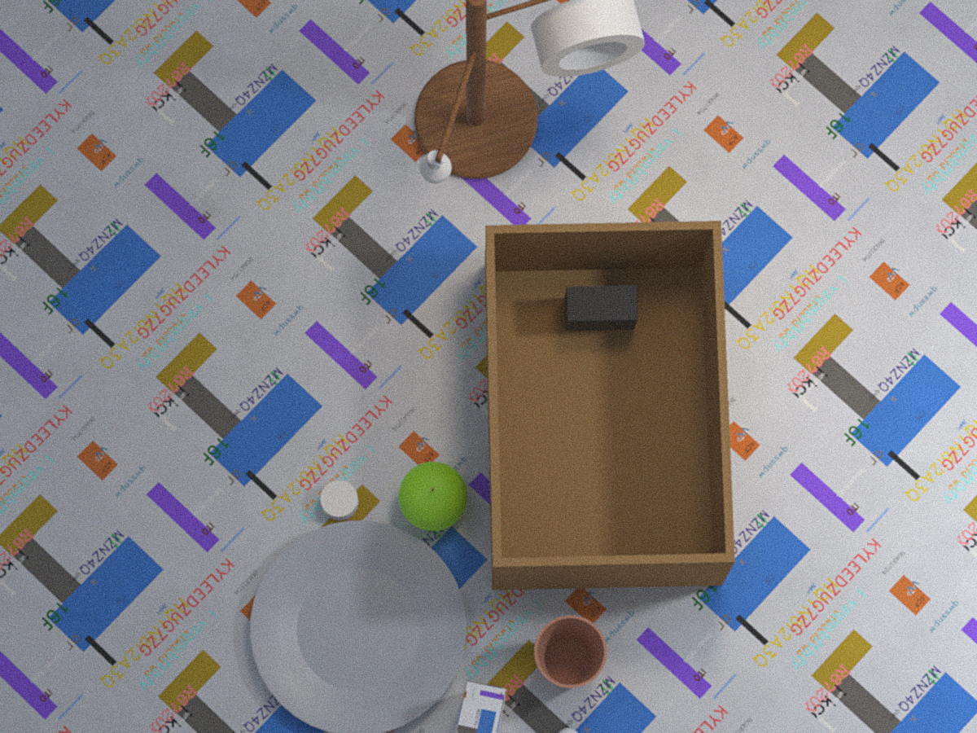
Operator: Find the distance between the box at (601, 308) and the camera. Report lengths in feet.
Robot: Around 10.9 feet.
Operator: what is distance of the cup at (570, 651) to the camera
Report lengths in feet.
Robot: Around 10.8 feet.
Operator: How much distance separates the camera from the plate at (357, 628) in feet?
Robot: Around 10.9 feet.
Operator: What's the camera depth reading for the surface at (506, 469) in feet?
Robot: Around 11.0 feet.
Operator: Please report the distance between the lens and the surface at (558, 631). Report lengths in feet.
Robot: Around 10.7 feet.
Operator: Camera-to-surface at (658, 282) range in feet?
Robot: Around 11.2 feet.
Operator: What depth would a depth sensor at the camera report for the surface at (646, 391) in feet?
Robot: Around 11.1 feet.
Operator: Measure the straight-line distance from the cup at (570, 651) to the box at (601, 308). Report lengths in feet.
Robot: Around 1.3 feet.
